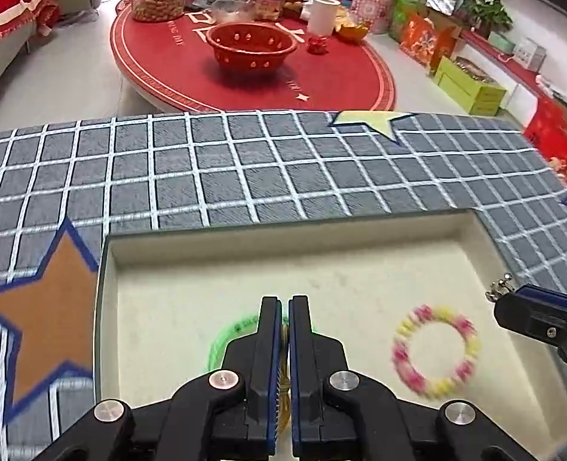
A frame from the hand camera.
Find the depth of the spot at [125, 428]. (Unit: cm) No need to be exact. It's 6 cm away.
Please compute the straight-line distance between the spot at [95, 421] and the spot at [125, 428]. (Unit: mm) Looks like 7 mm.
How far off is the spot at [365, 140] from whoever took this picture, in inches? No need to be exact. It's roughly 15 in from the lens.
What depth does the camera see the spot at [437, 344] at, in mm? Looks like 234 mm.
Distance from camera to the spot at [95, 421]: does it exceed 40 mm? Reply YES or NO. YES.
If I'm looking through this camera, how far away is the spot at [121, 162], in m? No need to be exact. 0.31 m from the camera.
